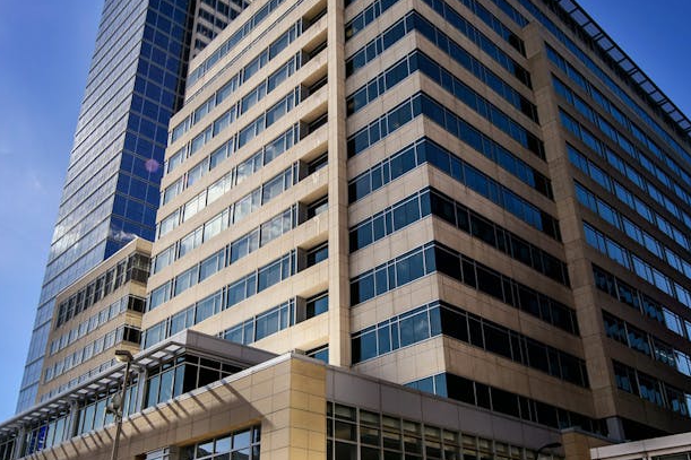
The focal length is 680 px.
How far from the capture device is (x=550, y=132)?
157 feet

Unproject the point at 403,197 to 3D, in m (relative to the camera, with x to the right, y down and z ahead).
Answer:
(2.99, -1.70, 35.73)

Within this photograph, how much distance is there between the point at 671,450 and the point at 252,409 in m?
21.9

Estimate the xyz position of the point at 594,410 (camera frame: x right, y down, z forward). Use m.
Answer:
(15.01, 10.98, 40.96)

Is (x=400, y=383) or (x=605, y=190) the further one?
(x=605, y=190)

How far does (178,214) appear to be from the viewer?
5199cm

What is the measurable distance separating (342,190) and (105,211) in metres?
47.3

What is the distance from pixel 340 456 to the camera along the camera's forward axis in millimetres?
27243

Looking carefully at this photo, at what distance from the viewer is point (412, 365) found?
1279 inches

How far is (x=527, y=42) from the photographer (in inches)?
2044

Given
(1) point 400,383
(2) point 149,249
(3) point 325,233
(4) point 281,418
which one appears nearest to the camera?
(4) point 281,418

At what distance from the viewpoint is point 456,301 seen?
33.4 meters

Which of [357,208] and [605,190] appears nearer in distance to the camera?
[357,208]

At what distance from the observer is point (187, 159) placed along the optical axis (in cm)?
5401

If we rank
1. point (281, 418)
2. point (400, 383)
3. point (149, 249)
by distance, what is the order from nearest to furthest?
1. point (281, 418)
2. point (400, 383)
3. point (149, 249)

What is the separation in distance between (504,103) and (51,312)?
57252mm

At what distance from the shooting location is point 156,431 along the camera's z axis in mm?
32670

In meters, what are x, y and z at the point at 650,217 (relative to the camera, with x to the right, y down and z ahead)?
(25.47, -1.00, 56.95)

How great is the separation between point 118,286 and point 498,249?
4089cm

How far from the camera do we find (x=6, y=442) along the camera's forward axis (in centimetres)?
4699

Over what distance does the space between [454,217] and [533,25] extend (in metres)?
24.5

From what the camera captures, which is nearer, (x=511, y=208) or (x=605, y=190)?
(x=511, y=208)

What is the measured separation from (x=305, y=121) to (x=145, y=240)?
3087 centimetres
